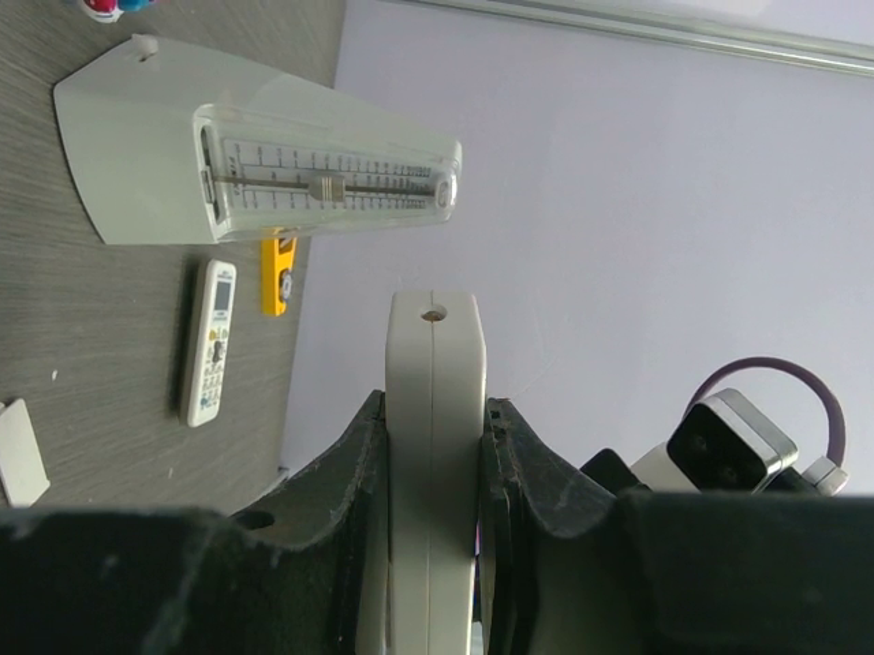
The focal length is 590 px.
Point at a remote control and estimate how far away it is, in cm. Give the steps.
Pixel: (219, 276)
Edge pixels: (197, 425), (219, 260)
Size in pixels = sqrt((219 - 197)^2 + (425 - 260)^2) = 166 px
Real size ≈ 13.0 cm
Depth = focal length * real size / size in pixels = 590 * 13.0 / 166 = 46.2 cm
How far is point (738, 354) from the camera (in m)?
0.87
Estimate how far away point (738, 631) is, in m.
0.03
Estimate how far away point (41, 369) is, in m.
0.30
